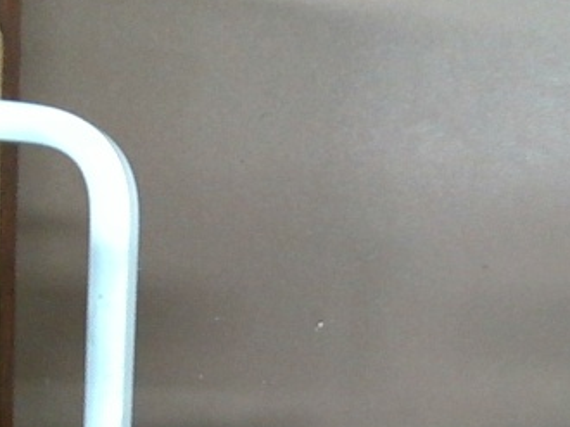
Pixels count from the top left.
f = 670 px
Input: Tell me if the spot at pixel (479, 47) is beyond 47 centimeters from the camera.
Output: no
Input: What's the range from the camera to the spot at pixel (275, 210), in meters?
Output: Roughly 0.284 meters from the viewpoint.
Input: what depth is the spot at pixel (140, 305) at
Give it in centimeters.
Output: I'd estimate 28.5 centimeters.
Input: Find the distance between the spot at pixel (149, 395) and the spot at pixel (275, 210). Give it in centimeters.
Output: Roughly 9.5 centimeters.
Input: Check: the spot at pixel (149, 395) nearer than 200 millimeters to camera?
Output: no
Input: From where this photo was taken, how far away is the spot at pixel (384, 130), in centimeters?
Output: 28.4 centimeters from the camera.
